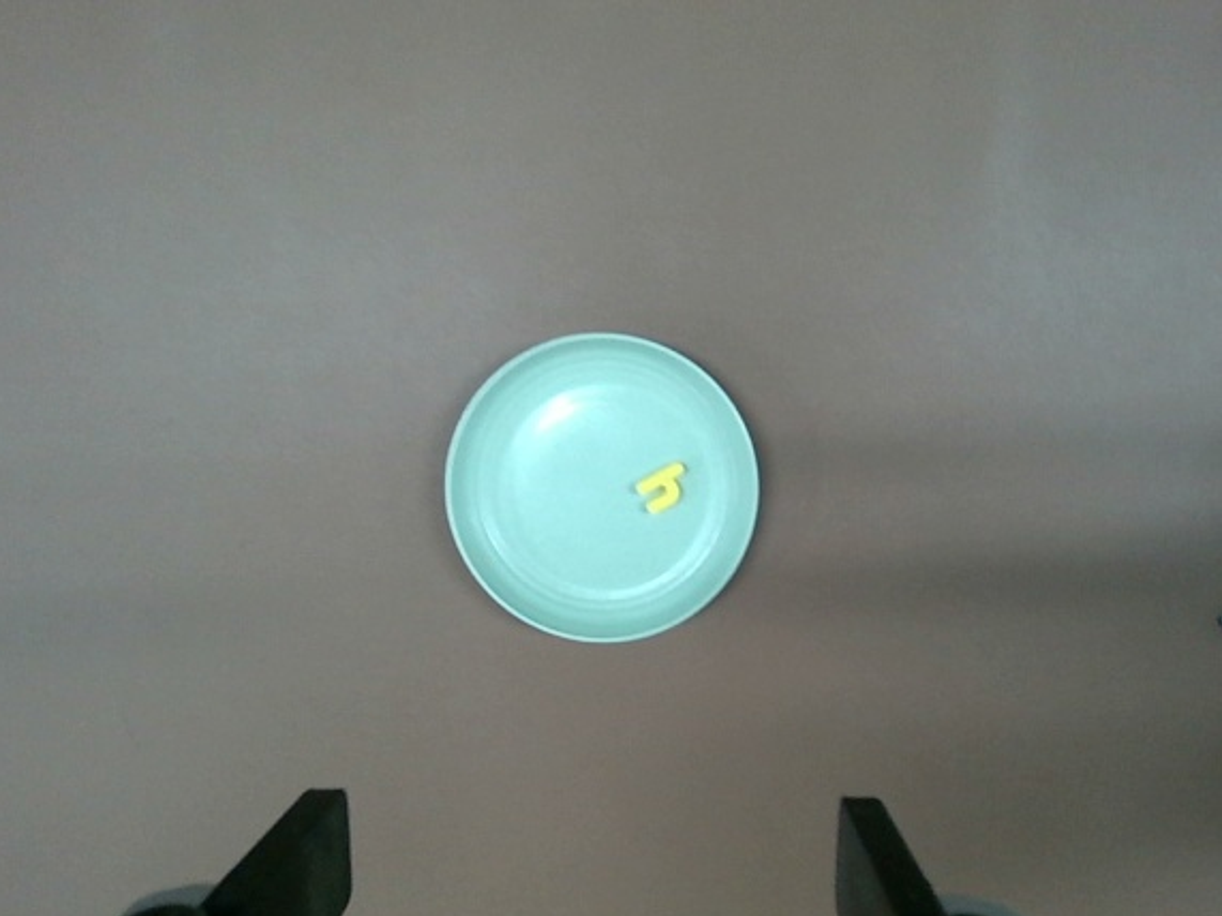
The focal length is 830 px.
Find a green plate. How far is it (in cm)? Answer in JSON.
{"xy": [557, 536], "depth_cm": 55.8}
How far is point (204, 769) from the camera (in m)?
0.59
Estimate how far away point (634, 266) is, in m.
0.53
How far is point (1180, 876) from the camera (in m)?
0.62
